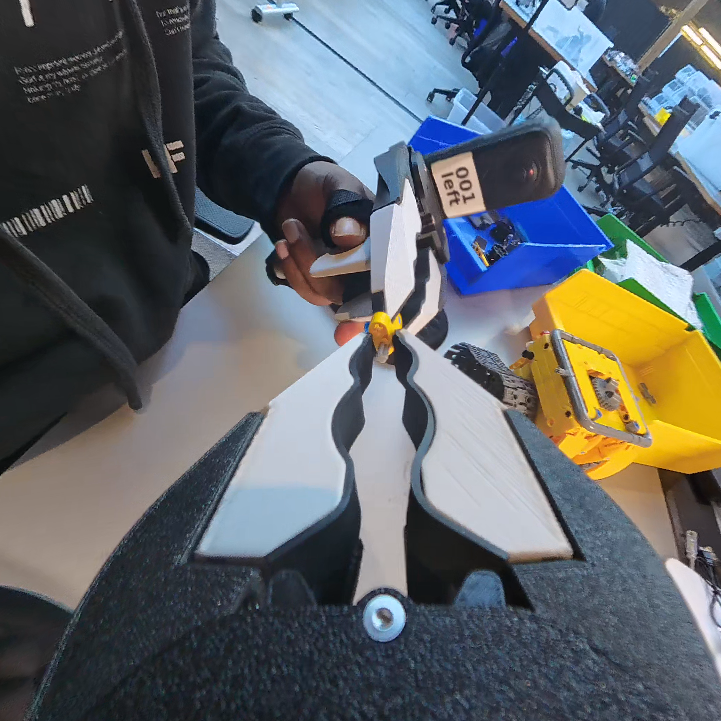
Depth reading at point [81, 108]?
A. 7.8 cm B. 11.9 cm C. 18.0 cm
C.
Camera-to-point [17, 685] range?
A. 64.8 cm B. 31.5 cm C. 15.3 cm
C.
Out of point [559, 563] and point [338, 230], which one is the farther away?
A. point [559, 563] B. point [338, 230]
B.
Is point [143, 322] less than 30 cm out from the lens?
A. Yes B. No
A.
Which is farther from the spot the photo was taken from, point [180, 526] or point [258, 678]?
A. point [180, 526] B. point [258, 678]
A.
